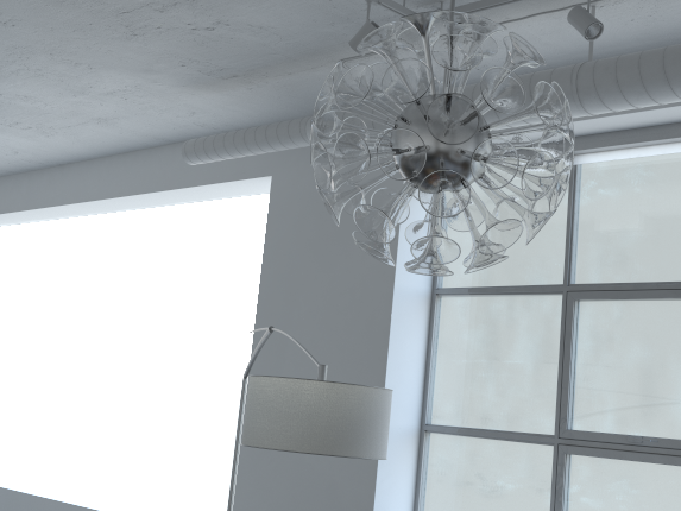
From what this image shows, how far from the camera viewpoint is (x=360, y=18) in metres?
4.92

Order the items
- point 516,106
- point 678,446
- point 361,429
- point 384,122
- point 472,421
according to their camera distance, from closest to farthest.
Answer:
point 516,106 → point 384,122 → point 361,429 → point 678,446 → point 472,421

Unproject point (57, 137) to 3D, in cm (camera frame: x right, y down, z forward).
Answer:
(-211, -88, 786)

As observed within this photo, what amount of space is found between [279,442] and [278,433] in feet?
0.09

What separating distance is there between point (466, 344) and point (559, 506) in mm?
10748

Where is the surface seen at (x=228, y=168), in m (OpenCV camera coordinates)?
(-0.76, -0.60, 7.16)

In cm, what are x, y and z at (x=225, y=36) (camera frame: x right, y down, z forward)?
(-59, -112, 535)

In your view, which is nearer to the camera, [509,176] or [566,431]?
[509,176]

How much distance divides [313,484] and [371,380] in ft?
2.32

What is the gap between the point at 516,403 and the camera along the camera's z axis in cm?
1626

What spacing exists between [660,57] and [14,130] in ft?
17.0

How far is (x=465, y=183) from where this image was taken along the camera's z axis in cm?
196

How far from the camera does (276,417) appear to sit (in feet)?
9.78

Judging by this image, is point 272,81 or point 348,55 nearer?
point 348,55

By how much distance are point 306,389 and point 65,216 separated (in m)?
6.71

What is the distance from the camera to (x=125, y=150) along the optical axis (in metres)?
8.05

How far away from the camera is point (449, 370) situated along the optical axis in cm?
1571

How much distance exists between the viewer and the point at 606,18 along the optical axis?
4623mm

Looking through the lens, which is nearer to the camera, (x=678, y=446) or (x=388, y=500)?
(x=678, y=446)

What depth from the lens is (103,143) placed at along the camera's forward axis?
789 cm

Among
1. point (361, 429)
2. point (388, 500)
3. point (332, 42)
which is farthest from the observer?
point (388, 500)

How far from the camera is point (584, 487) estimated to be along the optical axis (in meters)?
16.3

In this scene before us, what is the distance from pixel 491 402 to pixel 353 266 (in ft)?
33.3
